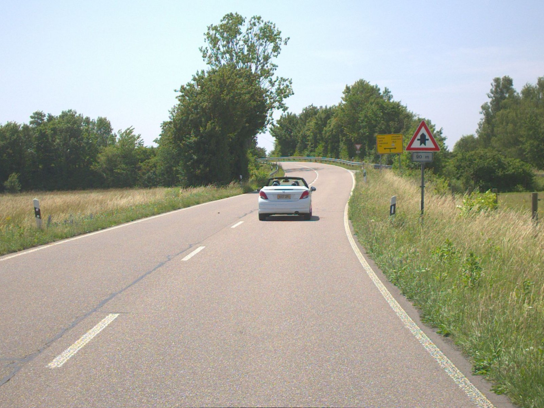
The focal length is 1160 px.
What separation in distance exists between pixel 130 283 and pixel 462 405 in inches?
367

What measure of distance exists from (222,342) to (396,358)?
1759 millimetres

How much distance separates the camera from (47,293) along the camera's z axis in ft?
50.6

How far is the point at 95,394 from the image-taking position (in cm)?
829

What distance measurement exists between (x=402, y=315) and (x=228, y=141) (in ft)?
208

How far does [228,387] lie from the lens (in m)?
8.61

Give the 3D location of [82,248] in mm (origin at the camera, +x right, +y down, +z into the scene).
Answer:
(-3883, 907, 23781)

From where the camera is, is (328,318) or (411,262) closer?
(328,318)

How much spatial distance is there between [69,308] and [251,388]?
553 cm

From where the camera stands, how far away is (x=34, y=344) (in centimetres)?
1064

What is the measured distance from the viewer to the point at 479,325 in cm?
1113

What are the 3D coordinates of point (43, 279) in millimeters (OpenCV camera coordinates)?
(-3407, 1126, 17337)

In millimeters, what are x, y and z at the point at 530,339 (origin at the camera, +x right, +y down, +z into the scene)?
(2063, 1074, 9326)

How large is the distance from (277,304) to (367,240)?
499 inches

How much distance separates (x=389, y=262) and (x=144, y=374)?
35.9ft

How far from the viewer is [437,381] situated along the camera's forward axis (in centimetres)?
894

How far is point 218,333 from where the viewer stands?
1153 centimetres

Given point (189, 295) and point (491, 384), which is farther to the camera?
point (189, 295)

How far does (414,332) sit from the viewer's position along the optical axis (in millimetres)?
11860

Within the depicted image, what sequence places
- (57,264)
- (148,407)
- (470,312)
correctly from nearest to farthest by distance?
(148,407)
(470,312)
(57,264)

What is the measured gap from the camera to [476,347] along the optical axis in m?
10.3

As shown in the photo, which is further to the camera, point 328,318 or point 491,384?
point 328,318

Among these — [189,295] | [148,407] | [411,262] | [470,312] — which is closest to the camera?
[148,407]
